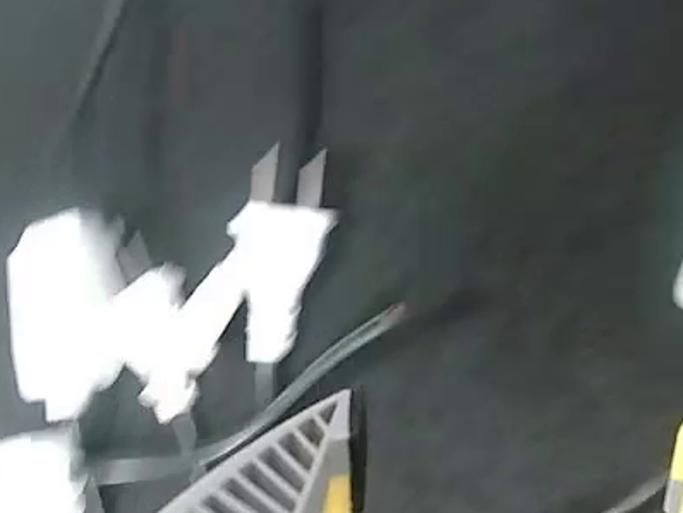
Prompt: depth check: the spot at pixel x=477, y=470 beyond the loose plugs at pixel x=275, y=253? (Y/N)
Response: N.

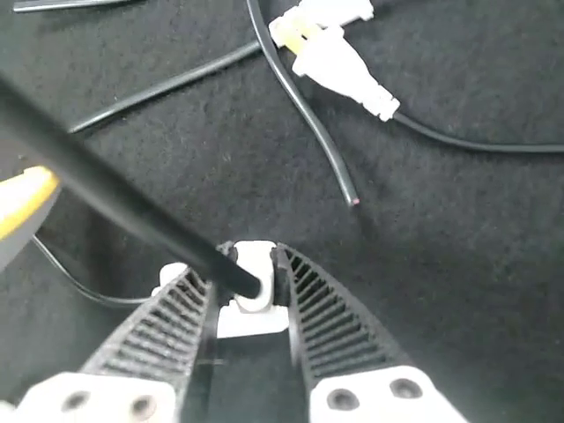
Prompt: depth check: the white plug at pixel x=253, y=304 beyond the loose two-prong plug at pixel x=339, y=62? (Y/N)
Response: N.

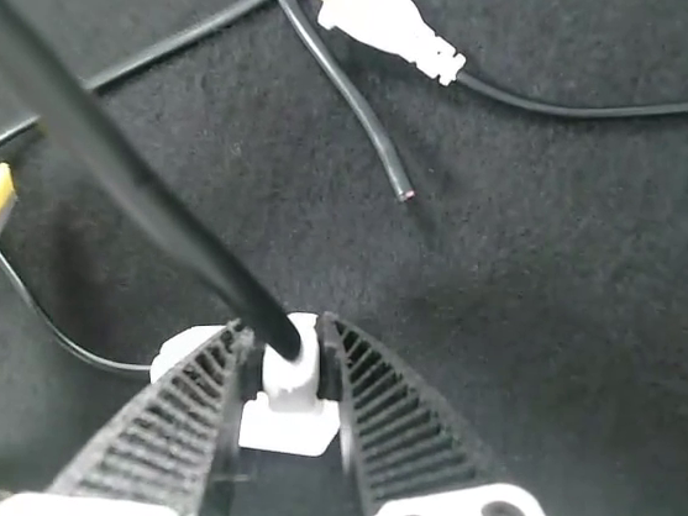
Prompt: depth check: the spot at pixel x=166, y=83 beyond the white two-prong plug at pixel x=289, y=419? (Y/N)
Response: Y.

